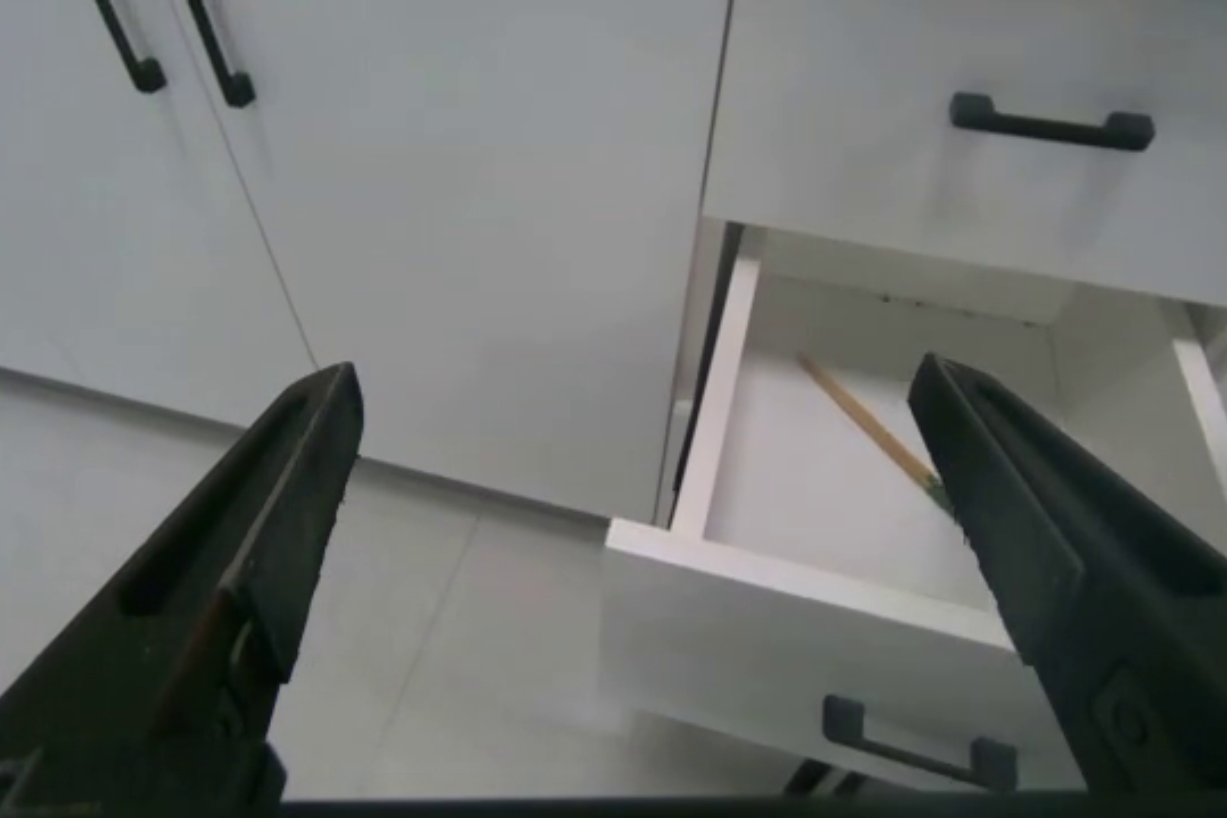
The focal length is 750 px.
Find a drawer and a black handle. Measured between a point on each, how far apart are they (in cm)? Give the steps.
Drawer: at (844, 162), depth ~ 47.9 cm
Black handle: at (1125, 132), depth ~ 40.4 cm
Difference in the image plane ~ 13.1 cm
Depth difference = 47.9 - 40.4 = 7.5 cm
Distance = sqrt(difference in the image plane**2 + depth difference**2) = sqrt(13.1**2 + 7.5**2) = 15.1 cm
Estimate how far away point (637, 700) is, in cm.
50.4
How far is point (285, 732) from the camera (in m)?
0.848
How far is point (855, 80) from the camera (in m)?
0.440
